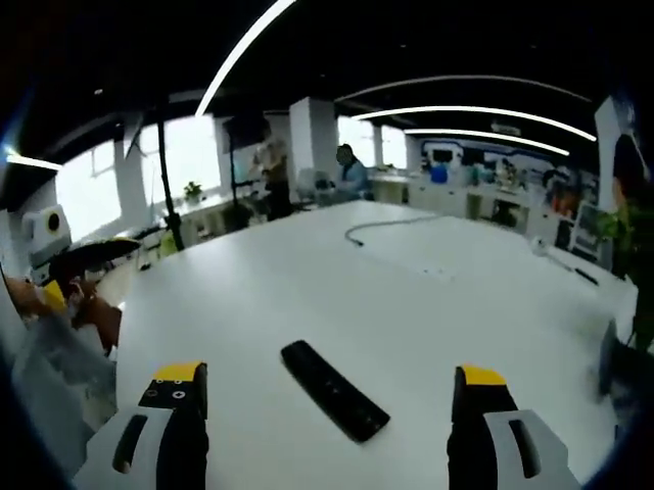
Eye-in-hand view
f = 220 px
Note to self: check how much farther point <378, 132> is from the camera than point <313, 182>.
(A) 189 cm
(B) 394 cm
A
Point <306, 446> or point <369, 227>: which one is farther away from the camera?
(A) point <369, 227>
(B) point <306, 446>
A
Need the farther of point <459, 239> and point <219, 163> from the camera.
(A) point <219, 163>
(B) point <459, 239>
A
